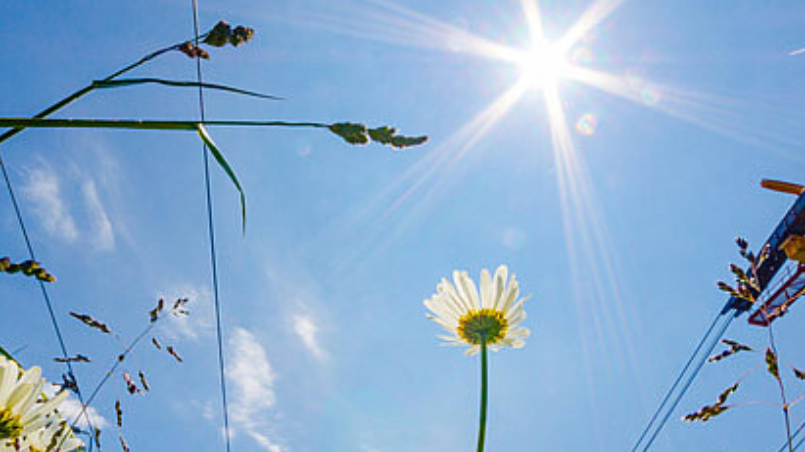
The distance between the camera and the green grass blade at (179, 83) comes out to 32.7 centimetres.
